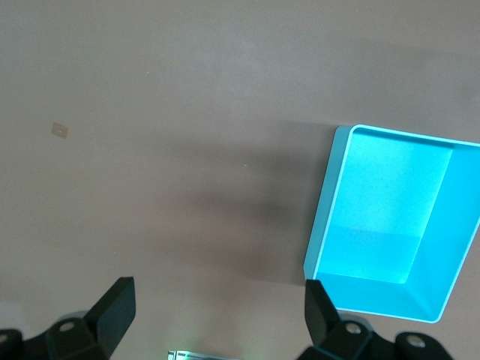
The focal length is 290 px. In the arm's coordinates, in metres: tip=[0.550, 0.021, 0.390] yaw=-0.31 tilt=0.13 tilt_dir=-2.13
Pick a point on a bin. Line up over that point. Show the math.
Bin: pixel (324, 225)
Going straight down, the gripper lands at: (240, 163)
Gap right in the image ≈ 0.142 m
Gap up in the image ≈ -0.094 m
Image right, in the arm's axes = (cos(yaw), sin(yaw)) = (cos(-0.31), sin(-0.31)) = (0.952, -0.305)
Image up, in the arm's axes = (-sin(yaw), cos(yaw)) = (0.305, 0.952)
Move = gap right × image right + gap up × image up = 0.142 × (0.952, -0.305) + (-0.094) × (0.305, 0.952) = (0.107, -0.133) m
Target = tip + move = (0.550, 0.021) + (0.107, -0.133) = (0.657, -0.112) m
Distance to move = √(0.107² + (-0.133)²) = 0.171 m
Lined up to begin with (within 0.02 m)? 0.171 ≥ 0.02, so no
